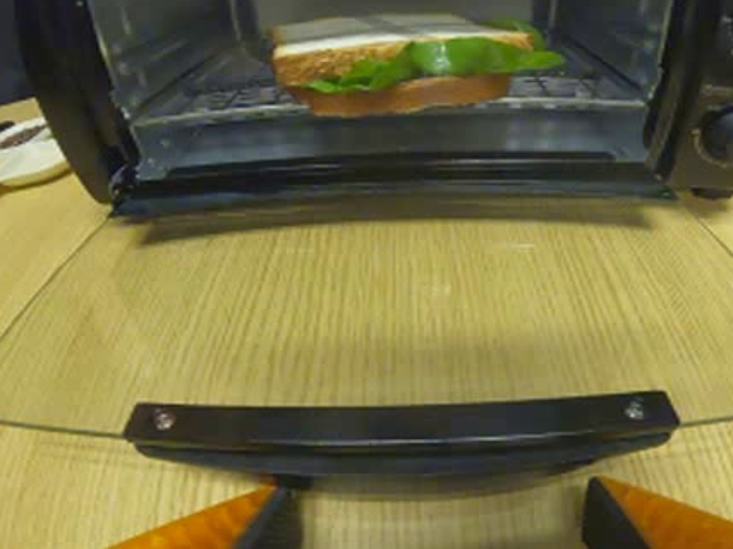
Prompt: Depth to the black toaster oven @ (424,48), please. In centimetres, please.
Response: 22.4 cm, roughly.

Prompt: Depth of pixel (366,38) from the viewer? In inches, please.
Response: Looks like 9.0 in.

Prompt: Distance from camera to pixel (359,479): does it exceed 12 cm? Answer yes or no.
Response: yes

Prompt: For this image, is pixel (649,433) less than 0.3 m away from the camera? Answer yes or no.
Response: yes

